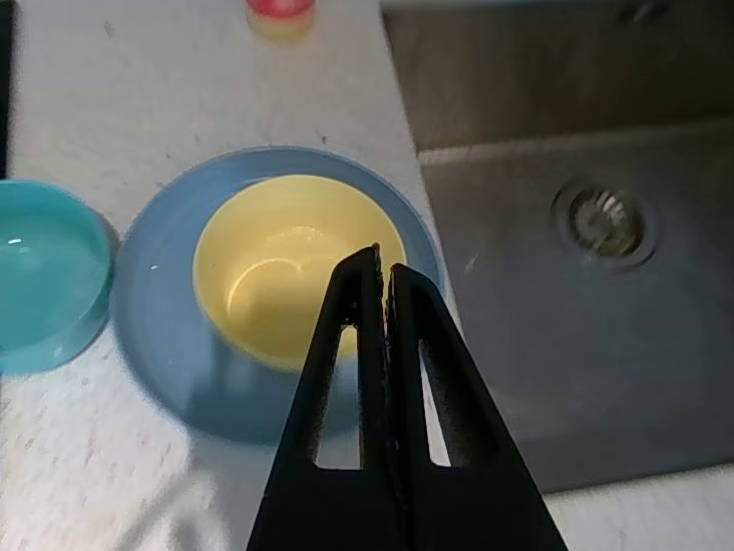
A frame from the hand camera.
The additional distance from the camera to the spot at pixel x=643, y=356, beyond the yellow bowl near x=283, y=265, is 24.2 cm.
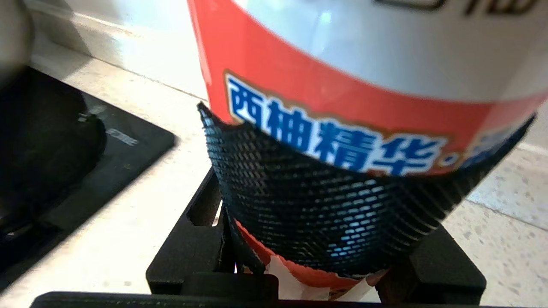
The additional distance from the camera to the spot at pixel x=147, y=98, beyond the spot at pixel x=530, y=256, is 11.0 cm.
